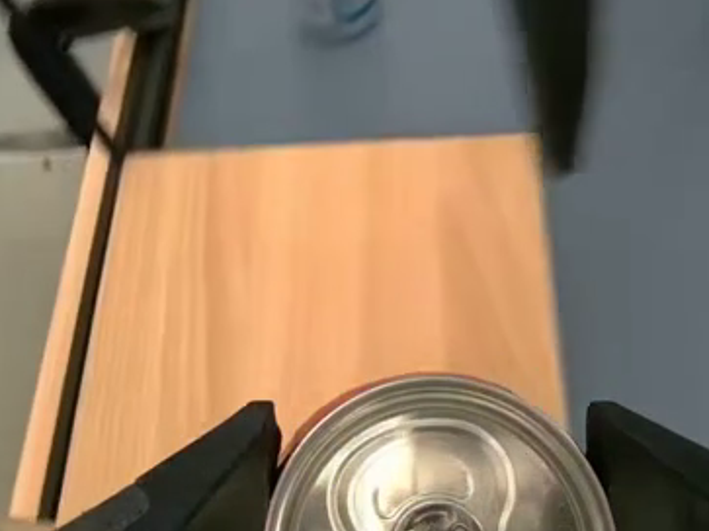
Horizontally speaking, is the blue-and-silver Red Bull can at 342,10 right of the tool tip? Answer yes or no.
no
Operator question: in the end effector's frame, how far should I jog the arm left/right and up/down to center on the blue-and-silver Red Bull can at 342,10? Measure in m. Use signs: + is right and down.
(-0.031, -0.103)
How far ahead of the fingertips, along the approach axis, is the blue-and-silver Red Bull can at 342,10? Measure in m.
0.317
